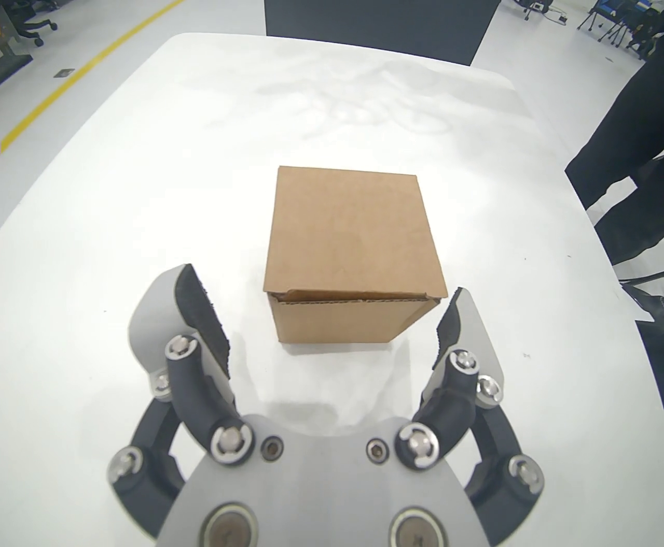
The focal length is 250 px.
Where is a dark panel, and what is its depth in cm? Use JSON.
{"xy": [374, 23], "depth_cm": 75.4}
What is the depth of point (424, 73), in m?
0.38
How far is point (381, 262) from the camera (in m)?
0.11
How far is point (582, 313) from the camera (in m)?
0.20
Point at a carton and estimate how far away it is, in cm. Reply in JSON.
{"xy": [349, 253], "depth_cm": 11.1}
